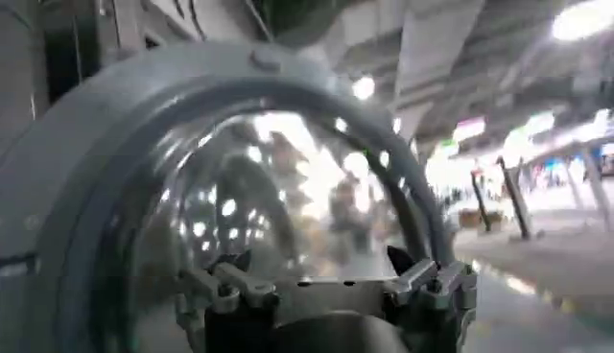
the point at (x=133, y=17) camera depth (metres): 0.49
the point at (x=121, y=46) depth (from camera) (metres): 0.45
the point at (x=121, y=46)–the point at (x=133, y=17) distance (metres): 0.07
